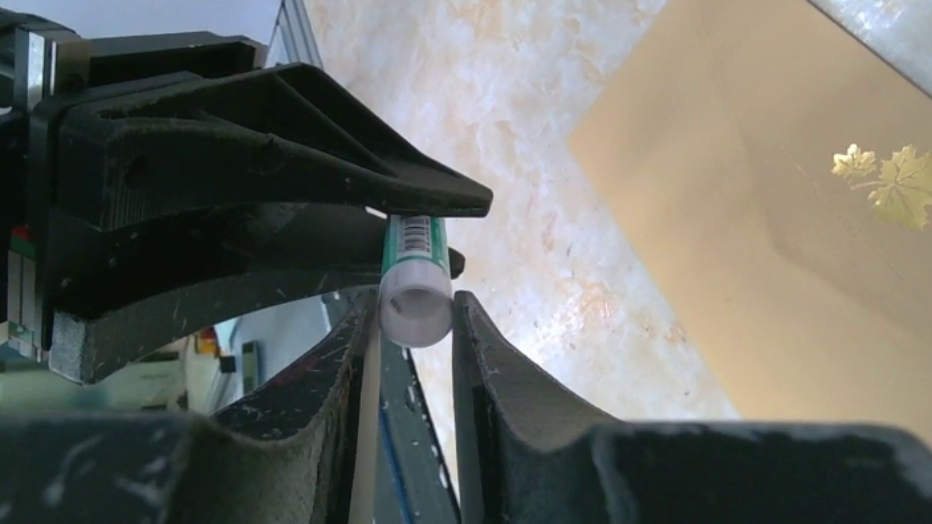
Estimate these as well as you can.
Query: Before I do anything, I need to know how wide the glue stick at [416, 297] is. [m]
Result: 0.017 m
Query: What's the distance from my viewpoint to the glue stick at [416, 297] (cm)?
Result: 14.3 cm
